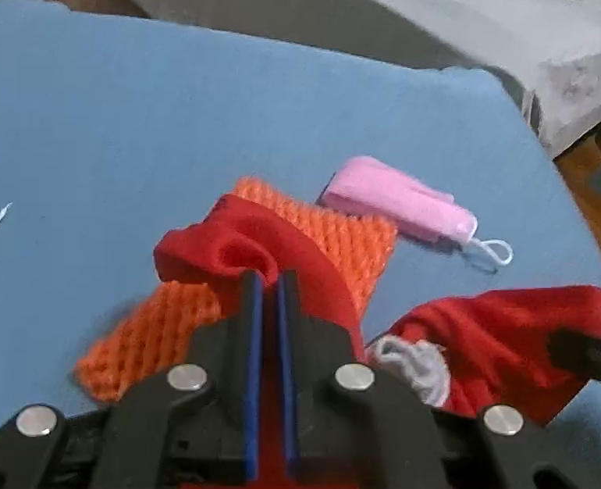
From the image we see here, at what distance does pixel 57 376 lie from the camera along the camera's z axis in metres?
0.182

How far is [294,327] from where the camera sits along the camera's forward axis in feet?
0.327

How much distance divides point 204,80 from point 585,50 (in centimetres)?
105.0

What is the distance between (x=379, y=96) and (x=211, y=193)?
19.7cm

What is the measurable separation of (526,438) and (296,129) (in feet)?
0.968

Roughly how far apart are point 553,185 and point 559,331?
240mm

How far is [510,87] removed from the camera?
70.4cm

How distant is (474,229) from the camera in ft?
0.925

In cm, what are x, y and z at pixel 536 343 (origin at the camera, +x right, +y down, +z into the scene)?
(9.9, 4.4, 18.3)

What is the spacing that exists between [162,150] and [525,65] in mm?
685

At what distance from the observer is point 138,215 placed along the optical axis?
253 millimetres

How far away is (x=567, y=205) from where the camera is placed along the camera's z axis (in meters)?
0.354

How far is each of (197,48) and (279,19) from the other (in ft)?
2.402

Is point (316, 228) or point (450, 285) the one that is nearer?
point (316, 228)

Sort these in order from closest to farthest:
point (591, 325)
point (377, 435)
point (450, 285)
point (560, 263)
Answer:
point (377, 435) → point (591, 325) → point (450, 285) → point (560, 263)

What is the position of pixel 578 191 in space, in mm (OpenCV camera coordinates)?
(892, -135, 1346)

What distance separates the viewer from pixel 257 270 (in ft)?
0.437

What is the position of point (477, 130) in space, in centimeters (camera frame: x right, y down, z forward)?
(15.9, -9.7, 40.0)

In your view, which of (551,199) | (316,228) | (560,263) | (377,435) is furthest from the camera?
(551,199)

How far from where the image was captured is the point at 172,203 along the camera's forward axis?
266mm

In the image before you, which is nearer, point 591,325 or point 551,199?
point 591,325

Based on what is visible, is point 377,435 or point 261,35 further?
point 261,35

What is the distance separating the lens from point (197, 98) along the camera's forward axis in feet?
1.121
